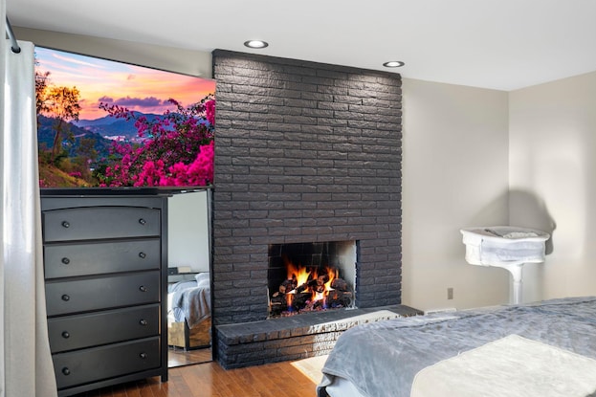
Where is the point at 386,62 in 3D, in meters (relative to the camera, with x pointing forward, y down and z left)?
(3.98, -1.12, -0.73)

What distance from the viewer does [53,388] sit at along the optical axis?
2.60m

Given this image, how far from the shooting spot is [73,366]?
2812mm

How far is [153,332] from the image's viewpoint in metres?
3.12

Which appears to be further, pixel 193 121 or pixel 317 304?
pixel 317 304

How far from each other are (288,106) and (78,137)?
1.59 metres

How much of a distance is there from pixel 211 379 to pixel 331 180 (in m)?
1.82

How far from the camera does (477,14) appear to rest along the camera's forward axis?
114 inches

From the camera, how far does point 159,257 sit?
3.14 metres

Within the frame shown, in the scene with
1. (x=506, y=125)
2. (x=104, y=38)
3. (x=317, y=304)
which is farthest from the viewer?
(x=506, y=125)

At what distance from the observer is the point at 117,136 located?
3265mm

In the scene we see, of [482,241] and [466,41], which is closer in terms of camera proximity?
[466,41]

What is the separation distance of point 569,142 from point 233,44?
313 cm

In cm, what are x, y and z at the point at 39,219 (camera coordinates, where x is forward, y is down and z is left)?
(255, 11, 137)

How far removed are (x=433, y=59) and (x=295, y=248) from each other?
1.91 m

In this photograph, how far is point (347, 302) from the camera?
4296 millimetres

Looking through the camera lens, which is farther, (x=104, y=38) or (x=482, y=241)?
(x=482, y=241)

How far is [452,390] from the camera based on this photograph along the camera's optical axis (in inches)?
65.3

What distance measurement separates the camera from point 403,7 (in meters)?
2.79

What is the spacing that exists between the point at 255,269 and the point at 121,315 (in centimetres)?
113

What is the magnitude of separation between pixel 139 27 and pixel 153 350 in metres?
2.10

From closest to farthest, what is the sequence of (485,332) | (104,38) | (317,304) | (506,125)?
(485,332)
(104,38)
(317,304)
(506,125)

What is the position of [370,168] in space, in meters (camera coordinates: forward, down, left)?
(4.24, -0.26, -0.64)
